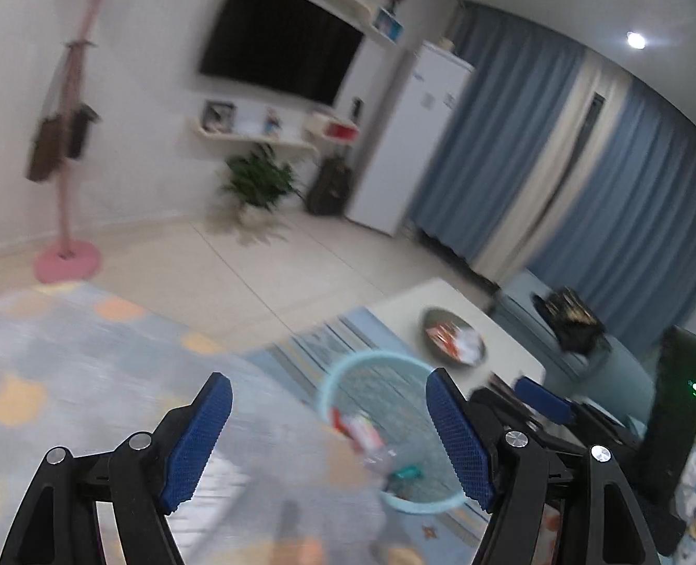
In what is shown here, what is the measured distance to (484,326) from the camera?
126.4 cm

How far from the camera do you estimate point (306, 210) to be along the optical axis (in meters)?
2.557

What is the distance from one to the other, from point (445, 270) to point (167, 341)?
2.732 metres

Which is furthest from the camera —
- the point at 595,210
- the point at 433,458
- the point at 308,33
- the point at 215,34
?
the point at 595,210

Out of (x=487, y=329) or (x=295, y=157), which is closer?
(x=487, y=329)

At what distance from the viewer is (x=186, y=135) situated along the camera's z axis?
4.643 ft

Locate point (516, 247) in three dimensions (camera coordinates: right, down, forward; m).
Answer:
(1.418, -0.299, 2.417)

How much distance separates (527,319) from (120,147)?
7.463 ft

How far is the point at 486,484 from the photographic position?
6.2 centimetres

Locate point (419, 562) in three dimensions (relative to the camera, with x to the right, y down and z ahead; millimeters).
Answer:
(58, 210, 167)

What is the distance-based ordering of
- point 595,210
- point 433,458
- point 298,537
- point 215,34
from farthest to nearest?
point 595,210
point 215,34
point 433,458
point 298,537

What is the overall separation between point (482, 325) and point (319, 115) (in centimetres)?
166.6

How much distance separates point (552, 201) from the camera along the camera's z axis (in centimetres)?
218.0

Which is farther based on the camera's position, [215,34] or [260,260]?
[260,260]

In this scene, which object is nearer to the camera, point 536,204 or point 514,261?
point 536,204

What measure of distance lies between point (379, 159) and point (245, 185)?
1152 mm

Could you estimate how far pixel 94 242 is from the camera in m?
1.255

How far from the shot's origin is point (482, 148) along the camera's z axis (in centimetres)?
237.3

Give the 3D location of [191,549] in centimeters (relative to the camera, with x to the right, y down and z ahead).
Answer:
(-9.2, 16.0, 12.3)

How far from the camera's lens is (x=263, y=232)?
199.9 centimetres

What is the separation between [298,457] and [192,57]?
1.706 metres

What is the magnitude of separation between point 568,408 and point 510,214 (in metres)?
2.561

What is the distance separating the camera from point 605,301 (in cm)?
199.0
